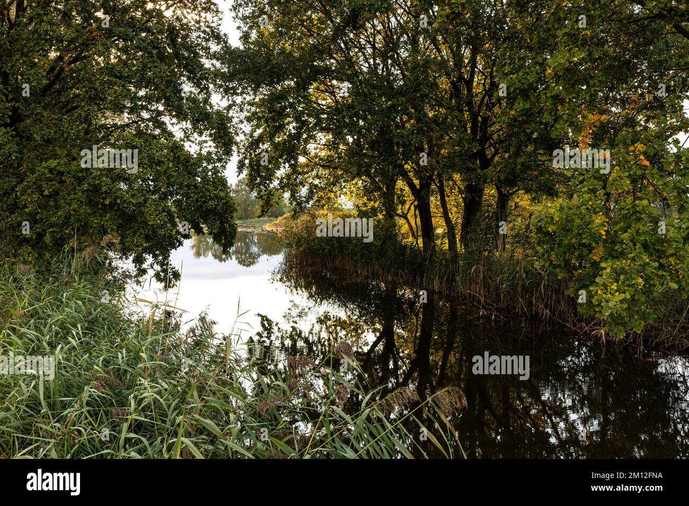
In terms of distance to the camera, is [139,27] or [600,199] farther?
[139,27]

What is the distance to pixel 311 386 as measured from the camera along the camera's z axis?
4.92m

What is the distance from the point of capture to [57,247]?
8320 millimetres

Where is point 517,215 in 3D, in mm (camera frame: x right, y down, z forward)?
(5246, -1136, 12234)

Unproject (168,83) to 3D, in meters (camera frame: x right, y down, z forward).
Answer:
(-4.06, -3.90, 9.26)

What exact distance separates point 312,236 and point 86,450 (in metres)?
15.9

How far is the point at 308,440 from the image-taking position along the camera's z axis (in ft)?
13.4

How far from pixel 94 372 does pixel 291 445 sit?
6.59ft

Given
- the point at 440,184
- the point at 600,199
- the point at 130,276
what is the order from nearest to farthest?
1. the point at 600,199
2. the point at 130,276
3. the point at 440,184

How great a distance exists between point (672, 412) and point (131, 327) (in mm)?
7756

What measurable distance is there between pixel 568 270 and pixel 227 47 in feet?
34.8

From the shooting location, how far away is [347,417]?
10.8 feet

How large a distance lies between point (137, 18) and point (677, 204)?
1114 centimetres

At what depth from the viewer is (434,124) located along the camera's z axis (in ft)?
36.7

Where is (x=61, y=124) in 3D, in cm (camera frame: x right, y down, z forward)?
(-585, -267, 833)

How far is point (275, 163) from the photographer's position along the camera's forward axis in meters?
12.8

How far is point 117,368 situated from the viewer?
4.34 metres

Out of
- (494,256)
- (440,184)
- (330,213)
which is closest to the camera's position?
(494,256)

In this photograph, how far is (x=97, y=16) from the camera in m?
9.01

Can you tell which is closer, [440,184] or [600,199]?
[600,199]

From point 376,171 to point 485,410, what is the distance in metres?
7.69

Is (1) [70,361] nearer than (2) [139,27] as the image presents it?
Yes

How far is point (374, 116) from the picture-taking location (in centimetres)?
1068
